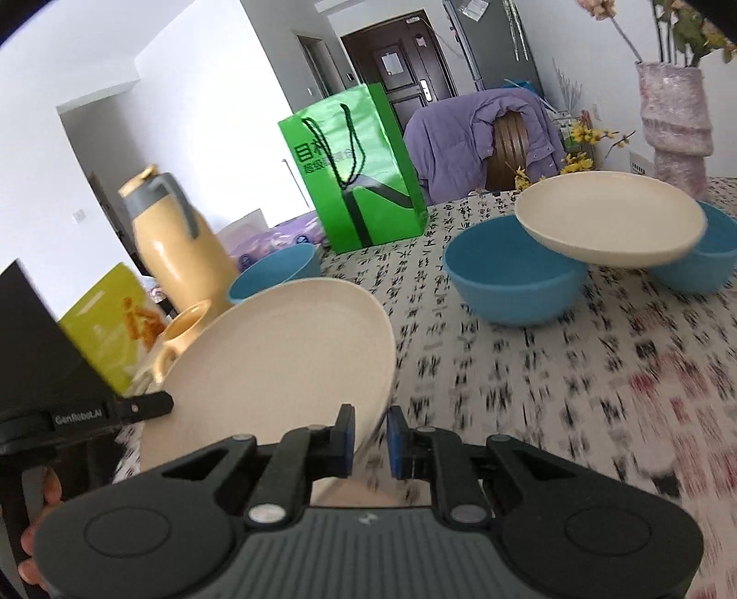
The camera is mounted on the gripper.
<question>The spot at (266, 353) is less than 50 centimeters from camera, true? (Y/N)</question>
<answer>Y.</answer>
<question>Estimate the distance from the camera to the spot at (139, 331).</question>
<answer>The camera is 54.5 centimeters from the spot at (139, 331).</answer>
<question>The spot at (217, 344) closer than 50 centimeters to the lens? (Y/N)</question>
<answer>Y.</answer>
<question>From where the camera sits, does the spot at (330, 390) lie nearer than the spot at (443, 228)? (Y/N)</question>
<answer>Y.</answer>
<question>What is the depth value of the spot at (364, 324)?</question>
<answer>I'd say 20.2 centimeters.</answer>
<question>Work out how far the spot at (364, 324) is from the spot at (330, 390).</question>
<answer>I get 4.3 centimeters.</answer>
